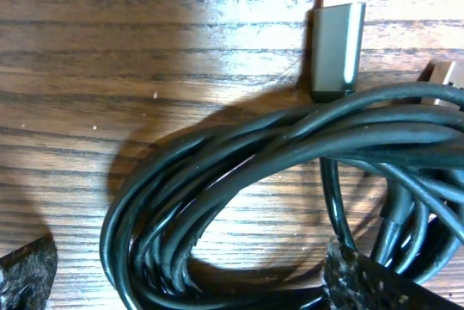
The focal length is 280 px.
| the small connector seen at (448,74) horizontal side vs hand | right |
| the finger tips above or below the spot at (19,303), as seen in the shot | above |
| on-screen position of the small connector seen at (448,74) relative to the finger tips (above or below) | above |
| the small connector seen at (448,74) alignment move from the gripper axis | right 0.073 m / up 0.058 m |
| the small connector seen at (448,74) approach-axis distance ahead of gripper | 0.010 m |
